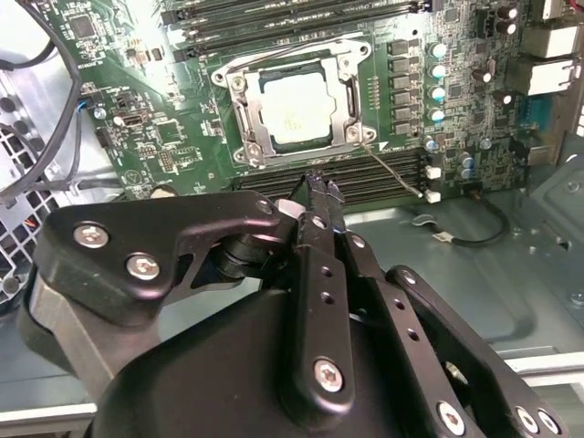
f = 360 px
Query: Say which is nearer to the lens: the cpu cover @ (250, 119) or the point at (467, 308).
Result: point at (467, 308)
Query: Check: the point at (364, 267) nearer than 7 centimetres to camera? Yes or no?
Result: No
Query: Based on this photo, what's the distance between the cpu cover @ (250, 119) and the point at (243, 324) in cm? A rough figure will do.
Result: 19
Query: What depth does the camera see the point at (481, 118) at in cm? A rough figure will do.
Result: 25
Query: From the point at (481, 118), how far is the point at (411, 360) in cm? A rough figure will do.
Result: 23
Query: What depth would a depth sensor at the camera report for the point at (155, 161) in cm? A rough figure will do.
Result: 27
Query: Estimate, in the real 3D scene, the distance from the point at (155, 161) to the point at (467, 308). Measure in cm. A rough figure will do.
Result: 23
